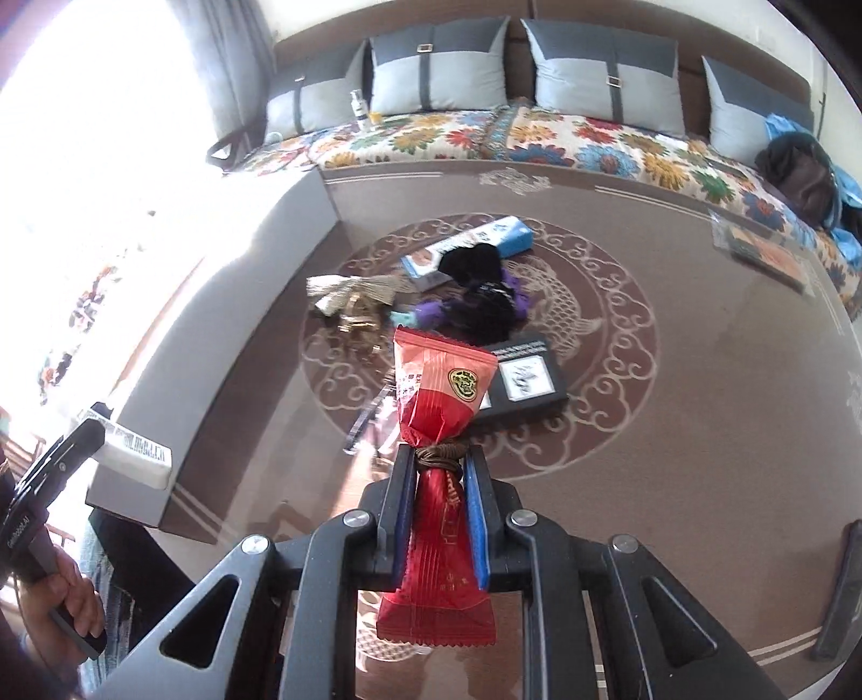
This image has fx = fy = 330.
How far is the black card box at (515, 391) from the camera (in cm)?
25.0
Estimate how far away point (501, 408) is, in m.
0.225
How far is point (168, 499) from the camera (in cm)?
25.8
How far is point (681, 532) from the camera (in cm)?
17.7
